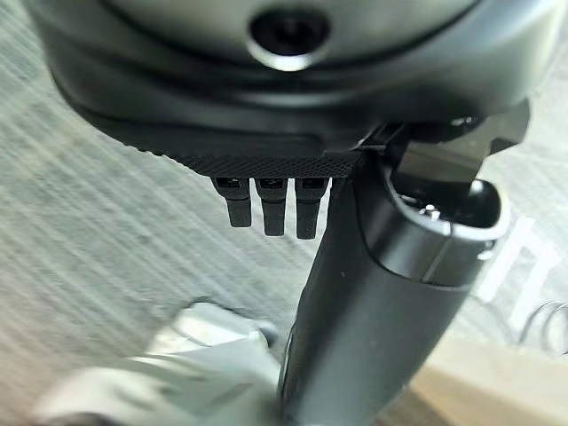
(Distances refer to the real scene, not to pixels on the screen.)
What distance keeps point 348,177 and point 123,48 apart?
0.168 ft

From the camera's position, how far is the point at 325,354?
2.88 inches

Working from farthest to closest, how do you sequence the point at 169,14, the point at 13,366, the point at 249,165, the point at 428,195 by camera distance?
the point at 13,366
the point at 249,165
the point at 428,195
the point at 169,14

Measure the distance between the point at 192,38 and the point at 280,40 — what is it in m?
0.013

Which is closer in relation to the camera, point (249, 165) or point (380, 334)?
point (380, 334)

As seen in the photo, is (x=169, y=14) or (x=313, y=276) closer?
(x=169, y=14)

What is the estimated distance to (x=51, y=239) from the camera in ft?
1.640

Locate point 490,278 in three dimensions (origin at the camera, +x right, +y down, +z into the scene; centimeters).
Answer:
(53.3, 14.9, 74.7)

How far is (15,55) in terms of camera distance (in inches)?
20.06

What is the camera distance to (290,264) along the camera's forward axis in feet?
1.993

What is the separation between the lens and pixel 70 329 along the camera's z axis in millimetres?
490

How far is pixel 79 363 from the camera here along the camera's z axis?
1.601 ft

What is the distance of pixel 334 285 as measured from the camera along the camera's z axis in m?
0.068

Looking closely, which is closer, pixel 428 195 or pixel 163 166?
pixel 428 195

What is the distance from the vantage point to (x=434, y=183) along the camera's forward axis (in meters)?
0.059

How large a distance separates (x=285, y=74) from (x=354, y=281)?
0.045 meters

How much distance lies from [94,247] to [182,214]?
6.61 inches

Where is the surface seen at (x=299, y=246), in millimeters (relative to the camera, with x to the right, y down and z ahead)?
(5, 51, 616)

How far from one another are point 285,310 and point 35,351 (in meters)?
0.459

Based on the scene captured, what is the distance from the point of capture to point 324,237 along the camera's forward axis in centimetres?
7.5

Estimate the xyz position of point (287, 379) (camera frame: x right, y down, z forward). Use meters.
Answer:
(-0.004, 0.053, 0.092)

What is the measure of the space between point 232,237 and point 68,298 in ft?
1.032

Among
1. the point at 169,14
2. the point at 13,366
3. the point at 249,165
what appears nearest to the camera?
the point at 169,14
